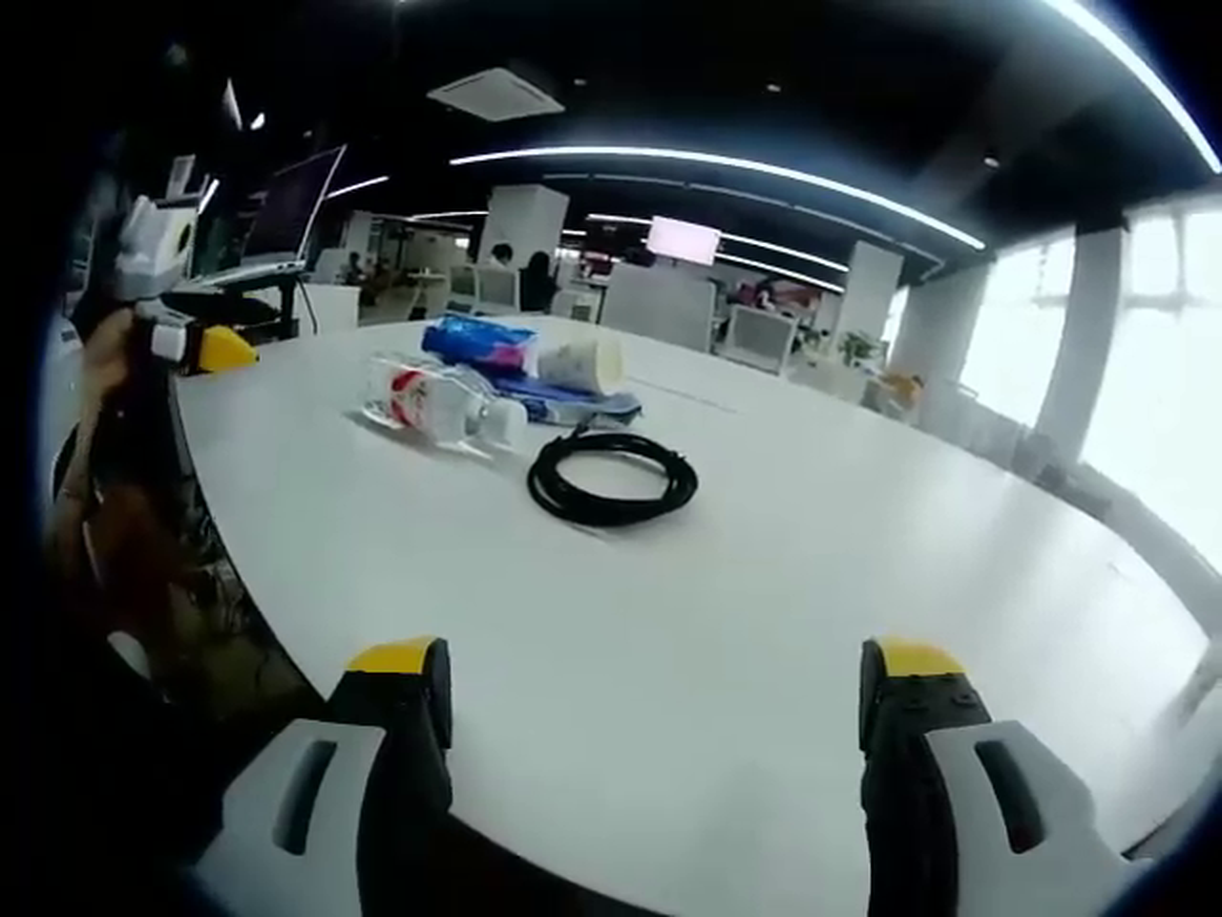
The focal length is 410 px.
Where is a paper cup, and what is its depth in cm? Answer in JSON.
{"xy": [583, 363], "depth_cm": 42.5}
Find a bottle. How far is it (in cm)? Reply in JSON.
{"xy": [417, 392], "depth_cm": 27.4}
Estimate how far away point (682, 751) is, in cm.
12.4
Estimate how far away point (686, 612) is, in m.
0.196
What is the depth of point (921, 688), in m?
0.072
